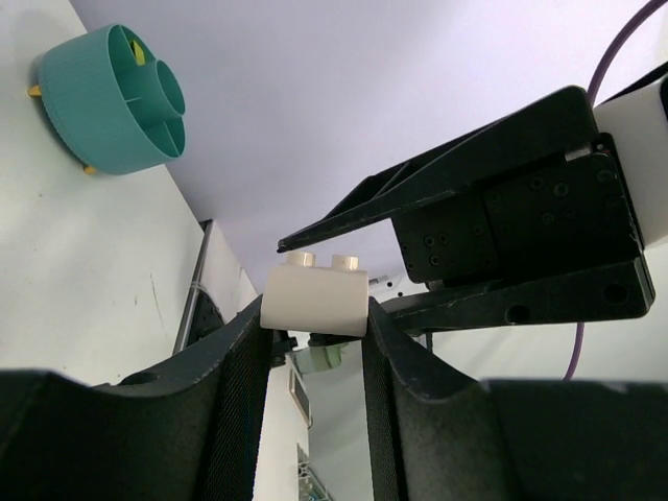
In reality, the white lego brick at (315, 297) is 2.0 centimetres wide.
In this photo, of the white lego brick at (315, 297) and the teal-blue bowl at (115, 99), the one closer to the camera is the white lego brick.
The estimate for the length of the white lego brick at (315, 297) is 3.1 centimetres.
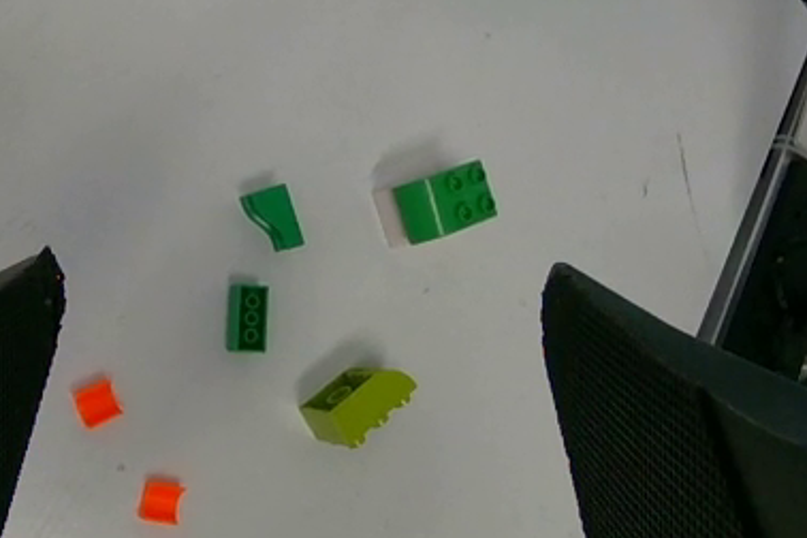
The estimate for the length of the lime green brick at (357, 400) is 5.0 centimetres.
